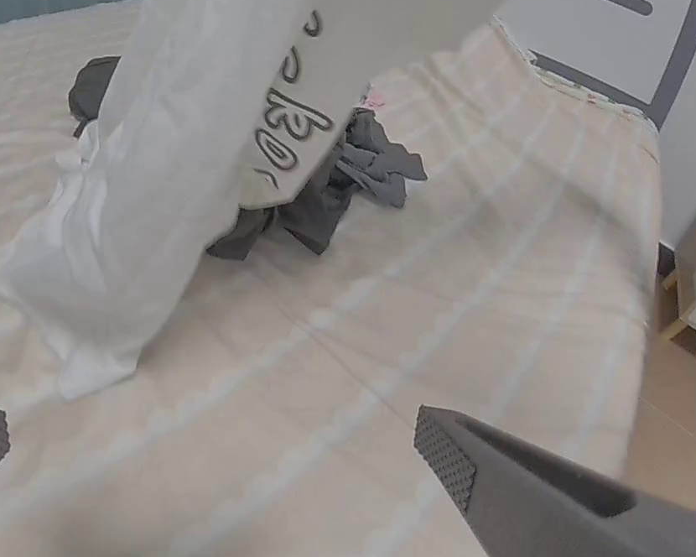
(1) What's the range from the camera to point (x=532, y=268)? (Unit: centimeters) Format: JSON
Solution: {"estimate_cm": 50.8}
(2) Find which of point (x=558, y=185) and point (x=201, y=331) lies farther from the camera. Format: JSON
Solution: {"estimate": "point (x=558, y=185)"}
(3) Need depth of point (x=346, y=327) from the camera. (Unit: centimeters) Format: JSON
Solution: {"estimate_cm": 38.5}
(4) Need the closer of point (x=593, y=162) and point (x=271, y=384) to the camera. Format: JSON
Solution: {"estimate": "point (x=271, y=384)"}
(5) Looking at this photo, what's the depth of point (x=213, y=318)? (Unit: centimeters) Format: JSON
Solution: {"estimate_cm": 35.3}
